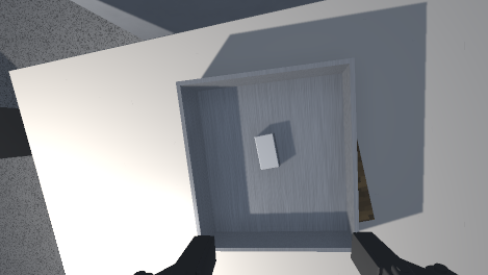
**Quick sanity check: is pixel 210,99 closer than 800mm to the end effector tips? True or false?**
true

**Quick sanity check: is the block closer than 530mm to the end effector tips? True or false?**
true

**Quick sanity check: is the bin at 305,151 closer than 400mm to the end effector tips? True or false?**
true

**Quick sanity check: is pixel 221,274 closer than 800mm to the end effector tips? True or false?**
true

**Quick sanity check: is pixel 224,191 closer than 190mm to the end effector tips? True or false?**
false

